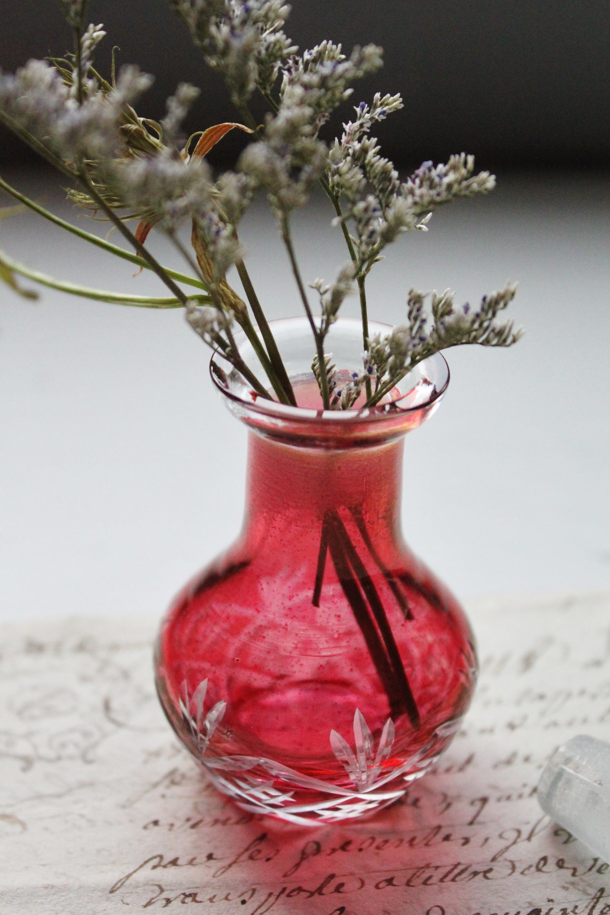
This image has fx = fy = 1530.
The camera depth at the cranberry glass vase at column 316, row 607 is 33 centimetres.
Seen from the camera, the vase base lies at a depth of 34 centimetres.
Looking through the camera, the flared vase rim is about 30 centimetres away.
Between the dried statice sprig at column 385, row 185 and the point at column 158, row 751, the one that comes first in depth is the dried statice sprig at column 385, row 185.
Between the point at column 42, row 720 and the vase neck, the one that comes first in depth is the vase neck.
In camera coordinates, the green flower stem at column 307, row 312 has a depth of 28 centimetres.
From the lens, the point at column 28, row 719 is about 40 centimetres away.
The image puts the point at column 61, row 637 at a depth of 42 centimetres.
